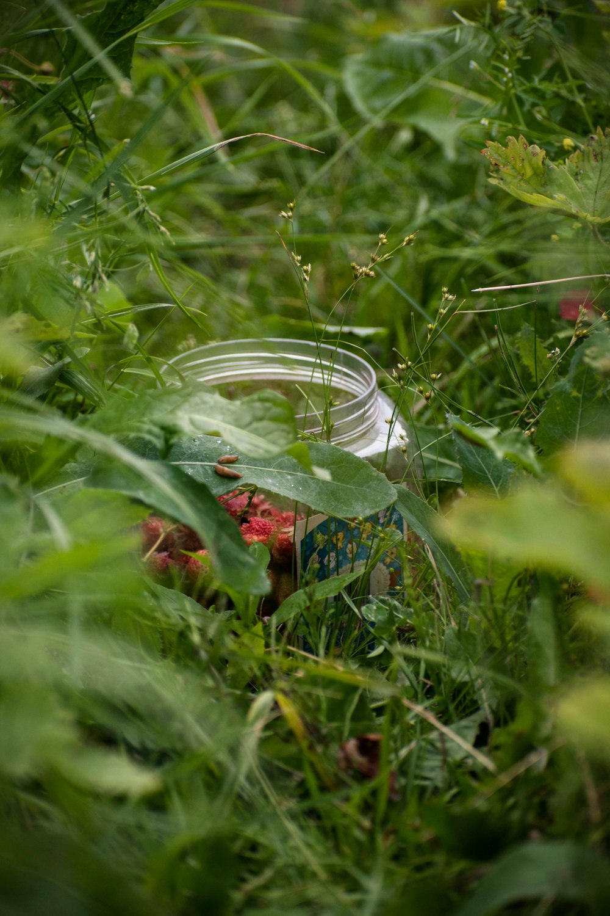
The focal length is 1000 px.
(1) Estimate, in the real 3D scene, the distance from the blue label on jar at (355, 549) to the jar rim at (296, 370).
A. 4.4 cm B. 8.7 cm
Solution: B
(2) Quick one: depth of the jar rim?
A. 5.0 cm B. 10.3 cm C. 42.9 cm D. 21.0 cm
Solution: C
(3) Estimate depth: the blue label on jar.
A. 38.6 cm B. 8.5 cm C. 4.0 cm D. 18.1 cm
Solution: A
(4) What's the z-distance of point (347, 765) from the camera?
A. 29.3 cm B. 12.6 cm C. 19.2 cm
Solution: A
